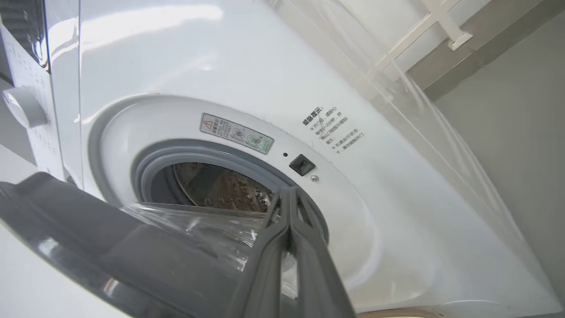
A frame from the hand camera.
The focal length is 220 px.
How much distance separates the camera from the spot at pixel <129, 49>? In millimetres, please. Approx. 182 millimetres.
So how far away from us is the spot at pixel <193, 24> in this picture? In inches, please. Approx. 6.0 inches.
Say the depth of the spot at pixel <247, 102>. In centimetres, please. Approx. 18.0 centimetres.
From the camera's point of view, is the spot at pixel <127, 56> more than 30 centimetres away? No.
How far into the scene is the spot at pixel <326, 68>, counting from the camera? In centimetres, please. Approx. 14.7 centimetres.
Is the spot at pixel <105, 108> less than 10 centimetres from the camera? No.
